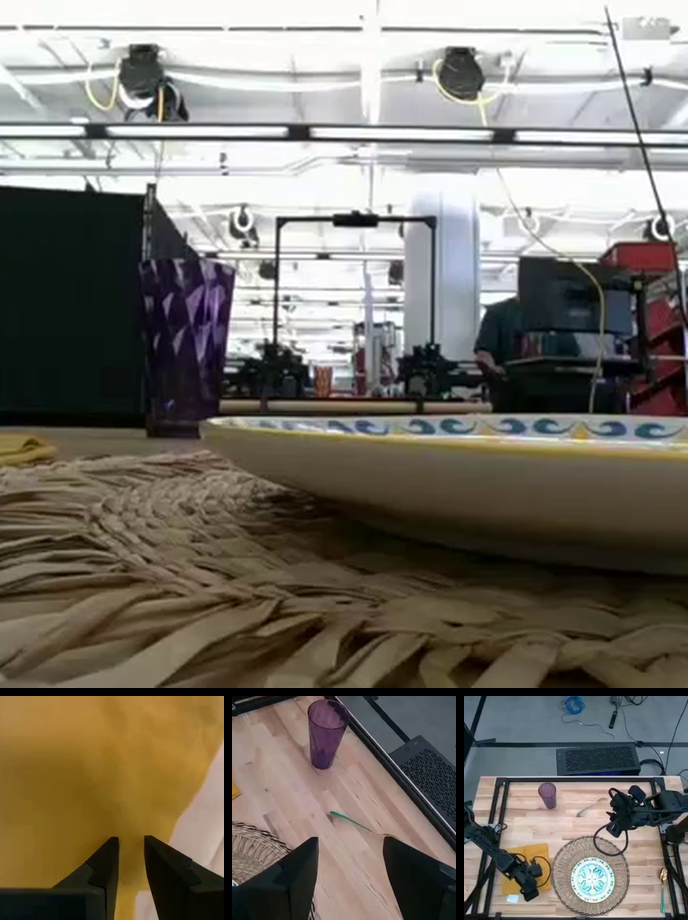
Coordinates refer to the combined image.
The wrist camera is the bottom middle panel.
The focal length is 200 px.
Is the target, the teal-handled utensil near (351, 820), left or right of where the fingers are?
It's right for the teal-handled utensil near (351, 820).
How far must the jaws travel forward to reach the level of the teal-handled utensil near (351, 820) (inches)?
Around 14.1 in forward.
